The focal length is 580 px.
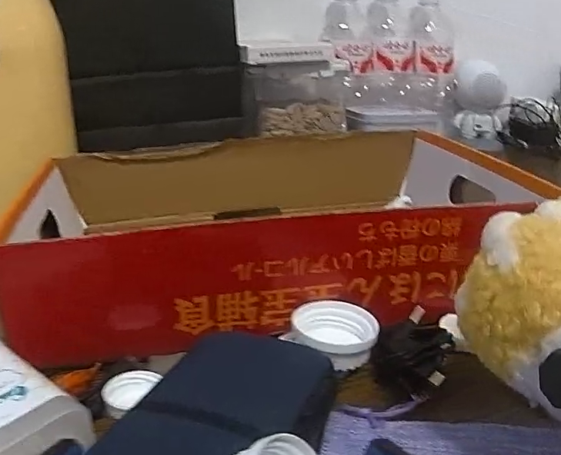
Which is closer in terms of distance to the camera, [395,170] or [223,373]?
[223,373]

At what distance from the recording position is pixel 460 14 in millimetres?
815

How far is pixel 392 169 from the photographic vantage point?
528 millimetres

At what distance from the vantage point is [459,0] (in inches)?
31.75

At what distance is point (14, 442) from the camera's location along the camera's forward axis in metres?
0.170

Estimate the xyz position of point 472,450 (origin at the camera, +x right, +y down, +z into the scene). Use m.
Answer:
(0.082, 0.089, 0.215)

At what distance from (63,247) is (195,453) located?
0.397 feet

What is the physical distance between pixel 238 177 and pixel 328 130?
220mm

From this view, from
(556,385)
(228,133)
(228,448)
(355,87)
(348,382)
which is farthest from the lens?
(355,87)

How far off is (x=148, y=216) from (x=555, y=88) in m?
0.750

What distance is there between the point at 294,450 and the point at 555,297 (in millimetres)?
97

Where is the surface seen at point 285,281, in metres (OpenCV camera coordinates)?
(0.002, 0.027, 0.284)

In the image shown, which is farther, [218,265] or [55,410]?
[218,265]

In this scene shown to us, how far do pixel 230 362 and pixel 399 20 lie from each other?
0.686 m

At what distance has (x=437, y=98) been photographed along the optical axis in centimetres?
79.2

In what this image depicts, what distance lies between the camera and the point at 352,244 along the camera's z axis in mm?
286

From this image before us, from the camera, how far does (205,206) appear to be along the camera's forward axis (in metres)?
0.499

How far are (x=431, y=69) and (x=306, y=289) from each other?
585 millimetres

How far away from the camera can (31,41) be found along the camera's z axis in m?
0.476

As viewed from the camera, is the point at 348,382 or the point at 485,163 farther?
the point at 485,163

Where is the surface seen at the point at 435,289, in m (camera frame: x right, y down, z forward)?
(0.085, 0.032, 0.308)

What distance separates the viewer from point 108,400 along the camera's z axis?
0.782 ft

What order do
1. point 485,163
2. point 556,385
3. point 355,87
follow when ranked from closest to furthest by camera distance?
point 556,385 < point 485,163 < point 355,87
